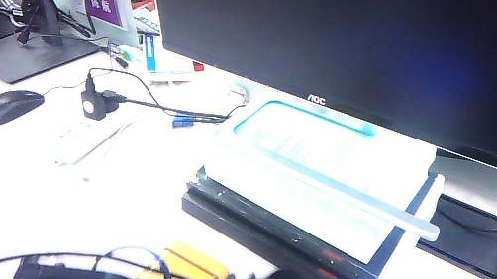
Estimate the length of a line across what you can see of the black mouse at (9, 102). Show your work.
Actual size ≈ 5.0 cm
Endpoints: (5, 92), (16, 117)
Apparent size = sqrt((16 - 5)^2 + (117 - 92)^2) = 27 px
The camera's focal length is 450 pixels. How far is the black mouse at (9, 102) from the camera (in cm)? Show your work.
Distance = focal length * actual size / apparent size = 450 * 5.0 / 27 = 83.3 cm
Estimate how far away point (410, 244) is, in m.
0.57
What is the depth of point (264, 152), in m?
0.59
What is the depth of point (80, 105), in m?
0.90
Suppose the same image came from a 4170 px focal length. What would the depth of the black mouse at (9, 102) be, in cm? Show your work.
Distance = focal length * actual size / apparent size = 4170 * 5.0 / 27 = 772.2 cm
